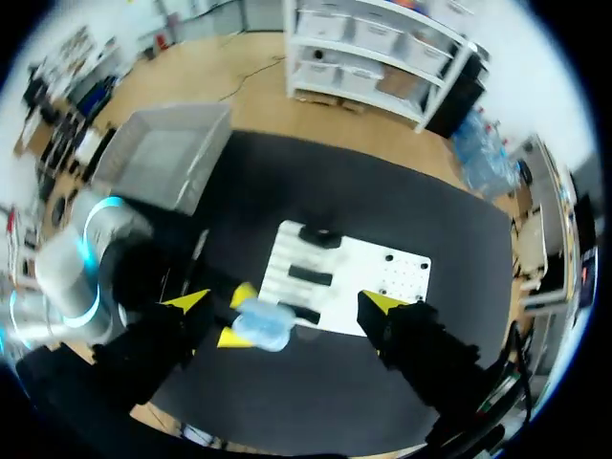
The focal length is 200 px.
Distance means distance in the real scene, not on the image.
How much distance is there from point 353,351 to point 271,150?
1.353 ft

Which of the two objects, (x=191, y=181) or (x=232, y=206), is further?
(x=232, y=206)

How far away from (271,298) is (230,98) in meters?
1.80

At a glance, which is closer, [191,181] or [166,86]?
[191,181]

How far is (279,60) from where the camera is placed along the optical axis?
1695mm

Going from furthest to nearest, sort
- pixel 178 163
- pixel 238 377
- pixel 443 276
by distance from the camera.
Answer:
pixel 178 163 → pixel 443 276 → pixel 238 377

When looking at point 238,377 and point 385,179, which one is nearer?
point 238,377

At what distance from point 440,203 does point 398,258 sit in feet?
0.59

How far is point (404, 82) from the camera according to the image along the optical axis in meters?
1.12

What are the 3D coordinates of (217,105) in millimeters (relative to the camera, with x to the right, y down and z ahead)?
(-160, -247, 351)

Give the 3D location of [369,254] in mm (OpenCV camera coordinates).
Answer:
(129, 54, 327)

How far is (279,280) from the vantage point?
12.40 inches

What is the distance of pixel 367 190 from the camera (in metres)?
0.37

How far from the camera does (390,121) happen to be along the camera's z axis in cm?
139.9

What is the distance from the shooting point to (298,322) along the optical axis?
29.7 centimetres

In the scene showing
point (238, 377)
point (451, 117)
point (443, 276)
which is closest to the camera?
point (238, 377)

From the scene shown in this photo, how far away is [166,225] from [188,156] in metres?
0.17

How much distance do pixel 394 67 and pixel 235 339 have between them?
173.3 cm

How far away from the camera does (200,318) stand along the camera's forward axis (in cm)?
9.4

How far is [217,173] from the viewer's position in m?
0.38

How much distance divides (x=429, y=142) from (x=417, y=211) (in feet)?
4.89

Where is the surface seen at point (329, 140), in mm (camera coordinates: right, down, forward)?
(249, -585, 1325)

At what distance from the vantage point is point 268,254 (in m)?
0.33
